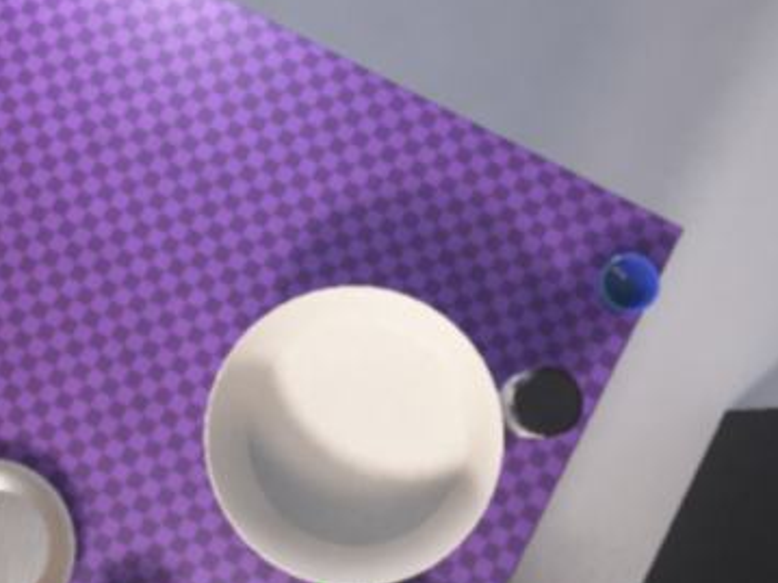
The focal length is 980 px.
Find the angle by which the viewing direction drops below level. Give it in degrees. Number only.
82
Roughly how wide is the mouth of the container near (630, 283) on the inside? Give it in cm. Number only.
4.4
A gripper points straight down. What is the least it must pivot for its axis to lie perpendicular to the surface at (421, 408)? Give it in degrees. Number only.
0
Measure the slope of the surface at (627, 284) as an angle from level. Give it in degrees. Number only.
0
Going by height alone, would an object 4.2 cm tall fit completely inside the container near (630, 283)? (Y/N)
N.
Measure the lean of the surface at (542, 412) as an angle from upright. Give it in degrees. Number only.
90
